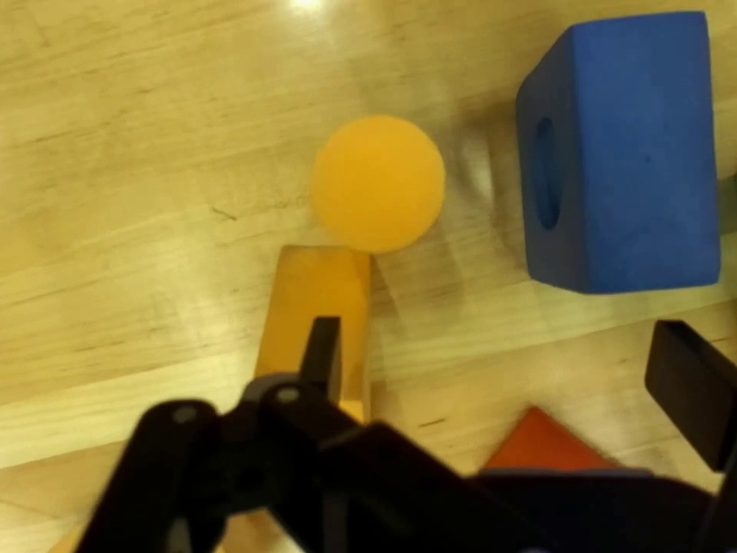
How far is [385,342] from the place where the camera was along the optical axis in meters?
0.23

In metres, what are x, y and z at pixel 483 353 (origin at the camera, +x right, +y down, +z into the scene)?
(0.047, 0.032, 0.230)

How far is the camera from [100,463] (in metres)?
0.24

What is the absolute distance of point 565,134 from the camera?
161 millimetres

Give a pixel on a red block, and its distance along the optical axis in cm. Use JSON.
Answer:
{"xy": [546, 445], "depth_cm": 21.0}

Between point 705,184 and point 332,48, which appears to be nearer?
point 705,184

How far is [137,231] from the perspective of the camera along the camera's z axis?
23.7cm

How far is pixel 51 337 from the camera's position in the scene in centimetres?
24.2

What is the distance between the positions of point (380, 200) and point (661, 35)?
0.09 meters

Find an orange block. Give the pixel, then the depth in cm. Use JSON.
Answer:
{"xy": [315, 299], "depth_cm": 20.9}

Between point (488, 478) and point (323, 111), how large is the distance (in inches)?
6.85

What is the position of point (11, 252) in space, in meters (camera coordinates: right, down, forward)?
(-0.148, -0.010, 0.242)

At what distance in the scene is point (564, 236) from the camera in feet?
0.56

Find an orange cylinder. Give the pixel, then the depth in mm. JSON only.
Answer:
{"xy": [377, 183], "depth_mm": 156}

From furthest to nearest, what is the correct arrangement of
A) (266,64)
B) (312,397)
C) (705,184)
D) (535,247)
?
(266,64) → (535,247) → (705,184) → (312,397)

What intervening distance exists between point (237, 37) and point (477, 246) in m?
0.13

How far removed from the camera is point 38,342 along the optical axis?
0.24 meters

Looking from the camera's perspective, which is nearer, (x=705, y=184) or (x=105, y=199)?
(x=705, y=184)

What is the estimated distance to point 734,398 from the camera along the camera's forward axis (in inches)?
4.70

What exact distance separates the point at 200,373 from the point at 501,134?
0.16 m
